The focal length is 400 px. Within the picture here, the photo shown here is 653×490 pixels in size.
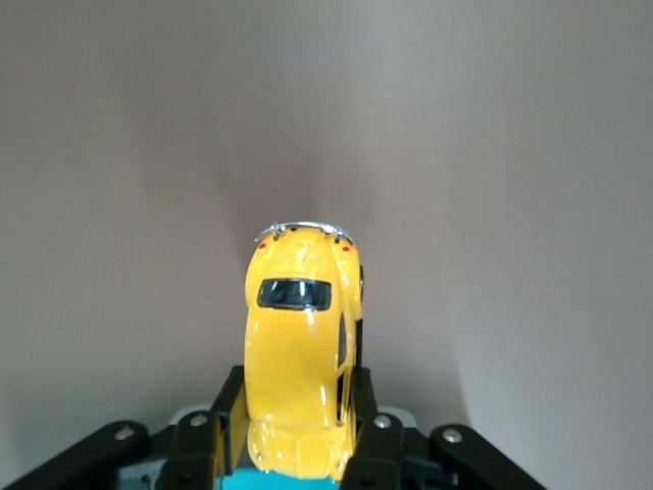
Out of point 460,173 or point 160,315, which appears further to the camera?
point 160,315

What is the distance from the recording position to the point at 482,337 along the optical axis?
25.1 centimetres

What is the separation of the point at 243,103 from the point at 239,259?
0.099m

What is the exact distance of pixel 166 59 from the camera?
0.809ft

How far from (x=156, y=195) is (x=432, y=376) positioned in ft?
0.711

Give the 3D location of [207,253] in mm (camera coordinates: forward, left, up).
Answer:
(262, 81, -5)

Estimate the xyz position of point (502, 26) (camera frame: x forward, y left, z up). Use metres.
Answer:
(0.224, -0.099, 0.126)

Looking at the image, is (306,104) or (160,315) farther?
(160,315)

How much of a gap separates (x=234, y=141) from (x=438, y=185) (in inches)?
5.12

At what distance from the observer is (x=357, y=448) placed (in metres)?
0.104

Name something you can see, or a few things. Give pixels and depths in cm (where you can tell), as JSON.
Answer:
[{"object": "car", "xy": [299, 347], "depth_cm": 13.9}, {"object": "teal bin", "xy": [282, 480]}]

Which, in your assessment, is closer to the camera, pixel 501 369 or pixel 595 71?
pixel 595 71

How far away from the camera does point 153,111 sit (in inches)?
9.93

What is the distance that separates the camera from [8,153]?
0.876 ft

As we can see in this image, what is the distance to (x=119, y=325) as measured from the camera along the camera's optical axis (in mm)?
277

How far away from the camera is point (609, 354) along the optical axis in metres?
0.244

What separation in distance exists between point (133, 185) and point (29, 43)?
0.368ft

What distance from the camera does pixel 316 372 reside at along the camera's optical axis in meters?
0.140
